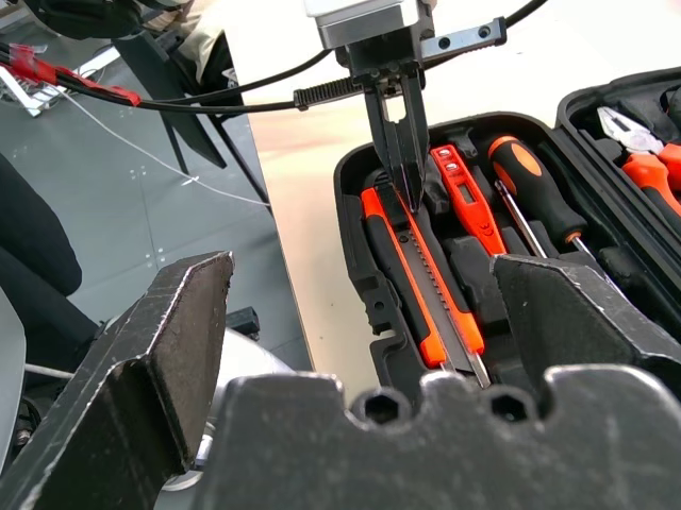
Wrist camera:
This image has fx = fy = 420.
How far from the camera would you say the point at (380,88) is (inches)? Around 8.8 inches
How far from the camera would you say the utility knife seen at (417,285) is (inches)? Around 8.6 inches
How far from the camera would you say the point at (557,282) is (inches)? Around 2.9 inches
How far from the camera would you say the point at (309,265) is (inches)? Around 10.3 inches
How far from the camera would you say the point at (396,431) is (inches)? Around 1.8 inches
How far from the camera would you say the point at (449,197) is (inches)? Around 9.9 inches
